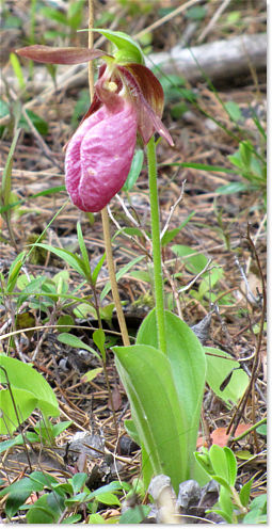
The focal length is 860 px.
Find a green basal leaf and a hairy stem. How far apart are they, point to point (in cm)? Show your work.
Green basal leaf: at (181, 367), depth ~ 52.9 cm
Hairy stem: at (156, 245), depth ~ 49.7 cm
Offset in the image plane ~ 7.6 cm
Depth offset = 52.9 - 49.7 = 3.2 cm
Total distance = sqrt(offset in the image plane**2 + depth offset**2) = sqrt(7.6**2 + 3.2**2) = 8.2 cm
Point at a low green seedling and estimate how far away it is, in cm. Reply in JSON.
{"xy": [227, 484], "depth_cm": 46.5}
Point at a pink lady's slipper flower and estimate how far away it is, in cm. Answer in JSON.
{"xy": [107, 125], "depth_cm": 47.3}
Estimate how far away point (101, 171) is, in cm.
46.3
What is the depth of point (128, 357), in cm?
48.2
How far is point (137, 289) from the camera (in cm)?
76.2
